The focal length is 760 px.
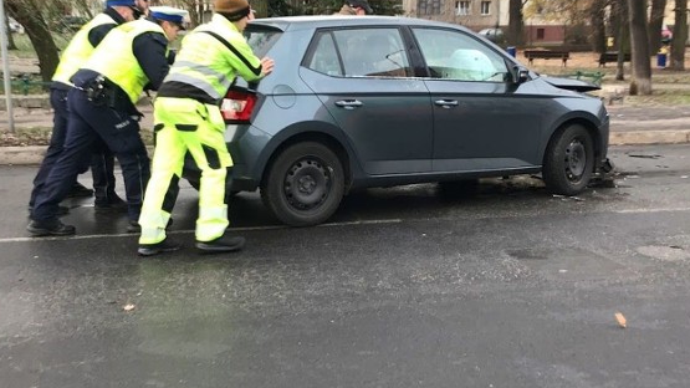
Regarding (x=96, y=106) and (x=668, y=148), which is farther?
(x=668, y=148)

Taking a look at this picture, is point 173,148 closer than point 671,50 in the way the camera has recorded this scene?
Yes

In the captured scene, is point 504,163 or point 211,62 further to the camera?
point 504,163

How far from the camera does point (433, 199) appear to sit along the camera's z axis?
755 cm

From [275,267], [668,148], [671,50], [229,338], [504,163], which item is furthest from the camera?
[671,50]

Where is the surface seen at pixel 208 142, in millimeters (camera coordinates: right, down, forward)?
(-954, -362, 5317)

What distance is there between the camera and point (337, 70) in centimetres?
626

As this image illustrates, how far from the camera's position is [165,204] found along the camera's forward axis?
214 inches

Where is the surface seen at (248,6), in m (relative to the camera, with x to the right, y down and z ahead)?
(-0.72, -1.38, 5.57)

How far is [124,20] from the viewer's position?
6.15m

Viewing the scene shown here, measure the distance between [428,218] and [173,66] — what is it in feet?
8.66

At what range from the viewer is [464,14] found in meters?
67.6

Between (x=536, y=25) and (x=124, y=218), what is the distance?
216ft

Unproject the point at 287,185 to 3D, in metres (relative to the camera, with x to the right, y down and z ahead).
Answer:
(-0.47, -0.07, 6.21)

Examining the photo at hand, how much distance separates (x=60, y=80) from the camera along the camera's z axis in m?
6.24

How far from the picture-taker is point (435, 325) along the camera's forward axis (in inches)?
166

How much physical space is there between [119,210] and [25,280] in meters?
2.05

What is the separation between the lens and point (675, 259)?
5.44m

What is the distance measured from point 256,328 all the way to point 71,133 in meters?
2.63

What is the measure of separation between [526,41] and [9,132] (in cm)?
5345

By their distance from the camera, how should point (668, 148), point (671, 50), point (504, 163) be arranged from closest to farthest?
point (504, 163), point (668, 148), point (671, 50)

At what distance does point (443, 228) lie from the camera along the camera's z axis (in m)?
6.36

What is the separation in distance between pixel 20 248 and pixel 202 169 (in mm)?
1561
